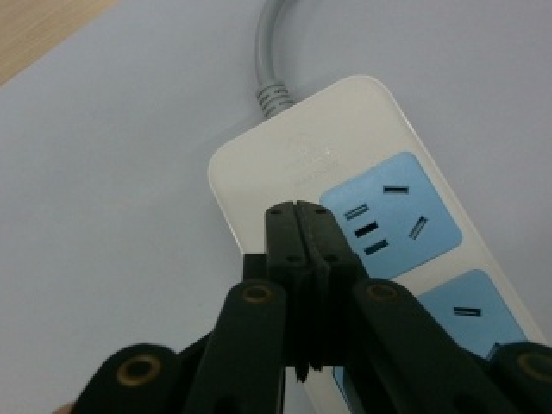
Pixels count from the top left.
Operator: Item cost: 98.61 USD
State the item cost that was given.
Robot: The item cost is 98.61 USD.
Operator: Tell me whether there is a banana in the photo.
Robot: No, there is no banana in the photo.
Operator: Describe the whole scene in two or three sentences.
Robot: A white power strip with light blue socket panels lies at an angle on a pale grey surface, with a grey cable coming out of its end. A black gripper reaches in from the bottom and covers part of the strip. A bit of light wood-coloured surface shows in the top left corner.
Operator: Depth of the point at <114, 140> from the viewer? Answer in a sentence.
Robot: I'd estimate 0.176 m.
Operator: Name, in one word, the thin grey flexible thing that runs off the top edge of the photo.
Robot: Cable
